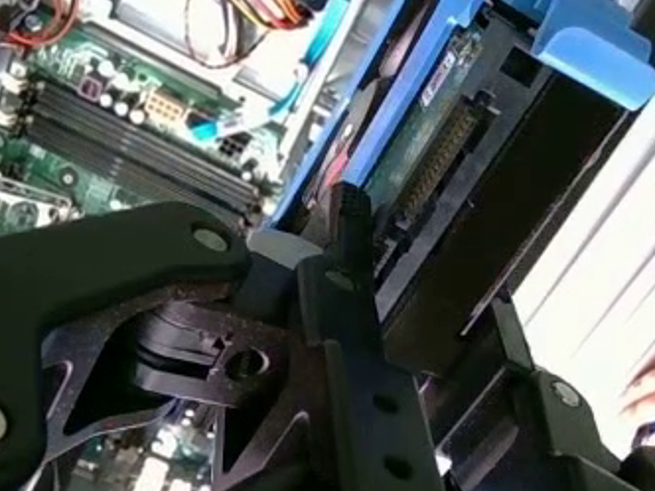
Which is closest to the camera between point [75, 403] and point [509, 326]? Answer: point [75, 403]
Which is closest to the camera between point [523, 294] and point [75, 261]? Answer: point [75, 261]
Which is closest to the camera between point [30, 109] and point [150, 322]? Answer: point [150, 322]
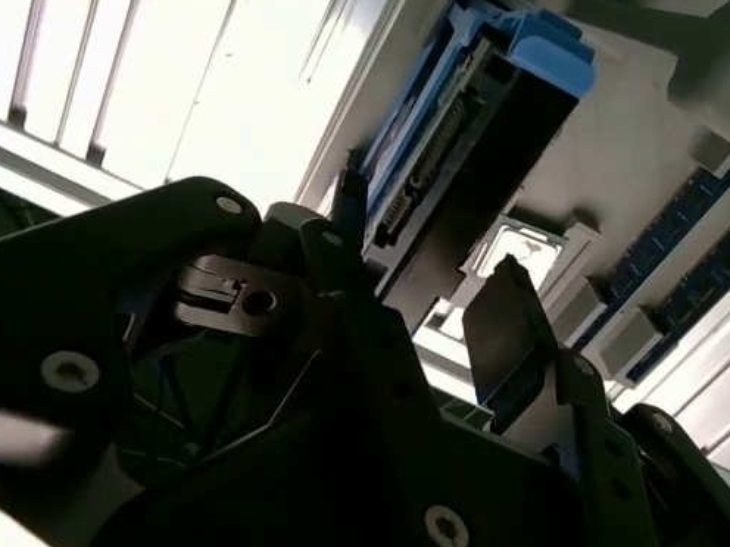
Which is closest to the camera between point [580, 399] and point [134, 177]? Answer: point [580, 399]
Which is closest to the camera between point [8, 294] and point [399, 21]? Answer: point [8, 294]
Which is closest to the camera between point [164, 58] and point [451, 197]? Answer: point [451, 197]
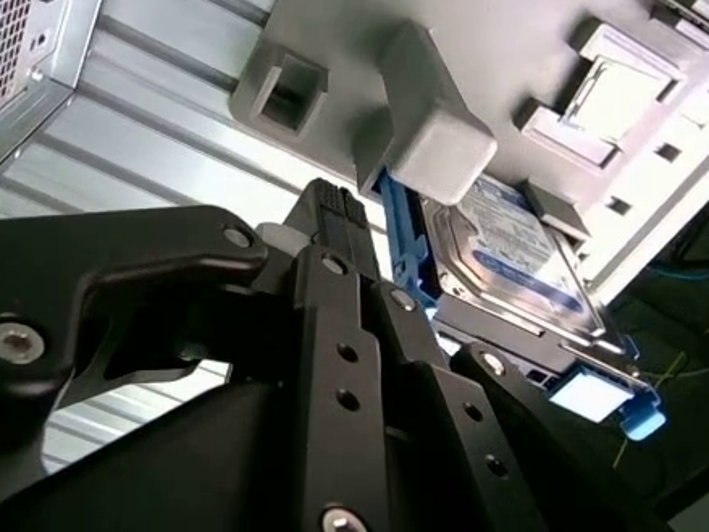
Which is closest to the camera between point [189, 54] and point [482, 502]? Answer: point [482, 502]
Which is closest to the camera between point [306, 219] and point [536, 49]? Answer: point [306, 219]
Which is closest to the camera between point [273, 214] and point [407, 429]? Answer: point [407, 429]
